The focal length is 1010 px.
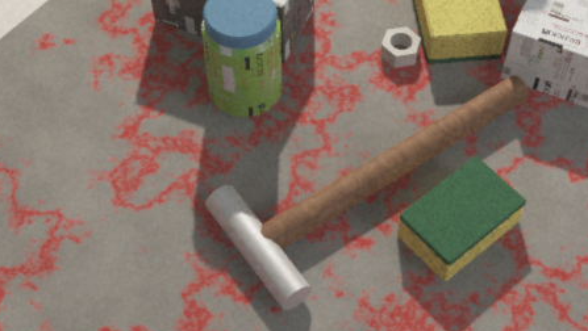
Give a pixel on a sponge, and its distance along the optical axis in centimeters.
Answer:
(457, 7), 90.0 centimeters

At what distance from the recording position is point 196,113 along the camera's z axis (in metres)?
0.884

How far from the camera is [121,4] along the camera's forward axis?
3.131 ft

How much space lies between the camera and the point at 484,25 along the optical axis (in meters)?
0.888

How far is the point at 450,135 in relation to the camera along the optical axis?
84.3cm

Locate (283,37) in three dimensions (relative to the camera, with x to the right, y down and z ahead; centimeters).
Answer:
(-0.9, -11.3, 88.3)

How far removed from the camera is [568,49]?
2.752ft

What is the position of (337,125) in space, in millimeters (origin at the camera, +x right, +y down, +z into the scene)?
(38, -35, 876)

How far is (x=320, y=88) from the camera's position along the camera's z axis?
0.898 meters

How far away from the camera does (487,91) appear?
0.868 metres

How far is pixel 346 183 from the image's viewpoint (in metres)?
0.813
